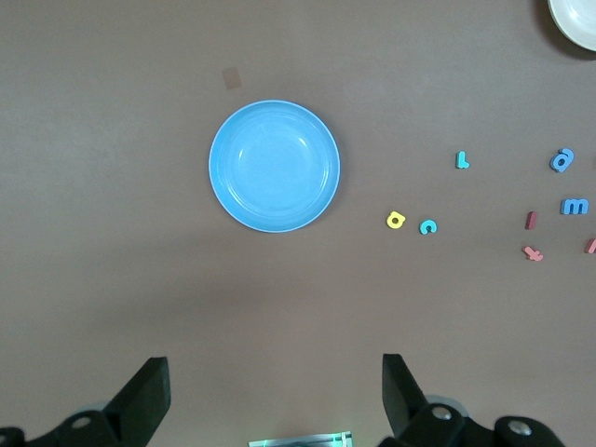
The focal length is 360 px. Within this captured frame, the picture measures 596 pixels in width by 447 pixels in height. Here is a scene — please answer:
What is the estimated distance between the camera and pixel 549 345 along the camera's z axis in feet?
2.027

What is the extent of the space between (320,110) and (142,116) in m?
0.276

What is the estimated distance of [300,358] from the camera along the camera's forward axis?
0.635m

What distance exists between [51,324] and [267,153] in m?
0.491

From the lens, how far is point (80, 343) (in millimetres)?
641

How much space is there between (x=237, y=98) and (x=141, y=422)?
19.67 inches

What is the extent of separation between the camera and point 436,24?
517 mm

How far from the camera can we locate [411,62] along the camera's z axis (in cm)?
52.8

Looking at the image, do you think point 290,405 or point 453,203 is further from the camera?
point 290,405

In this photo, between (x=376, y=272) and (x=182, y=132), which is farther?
(x=376, y=272)

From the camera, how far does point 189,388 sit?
25.76 inches

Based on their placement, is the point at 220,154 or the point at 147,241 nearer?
the point at 220,154

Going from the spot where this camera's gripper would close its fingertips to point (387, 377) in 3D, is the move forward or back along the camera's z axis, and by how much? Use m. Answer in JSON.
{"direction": "back", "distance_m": 0.025}

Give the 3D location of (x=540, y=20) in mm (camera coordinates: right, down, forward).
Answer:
(342, -295, 512)

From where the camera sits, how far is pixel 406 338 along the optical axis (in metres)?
0.622

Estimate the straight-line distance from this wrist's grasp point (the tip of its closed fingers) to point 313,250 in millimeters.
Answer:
431

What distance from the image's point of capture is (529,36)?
517mm

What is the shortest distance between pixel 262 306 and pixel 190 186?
0.232 m

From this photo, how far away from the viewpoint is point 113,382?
2.152 ft

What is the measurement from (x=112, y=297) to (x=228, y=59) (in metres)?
0.440

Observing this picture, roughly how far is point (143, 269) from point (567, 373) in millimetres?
756

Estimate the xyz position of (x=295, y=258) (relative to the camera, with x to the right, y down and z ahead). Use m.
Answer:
(-0.009, 0.051, 0.597)

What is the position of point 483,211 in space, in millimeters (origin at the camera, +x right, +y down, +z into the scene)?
(292, -25, 573)

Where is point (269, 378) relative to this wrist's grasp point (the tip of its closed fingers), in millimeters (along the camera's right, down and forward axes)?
(-46, 209, 481)

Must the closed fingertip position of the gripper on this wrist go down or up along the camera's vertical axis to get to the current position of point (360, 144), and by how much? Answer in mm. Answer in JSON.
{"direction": "up", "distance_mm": 190}
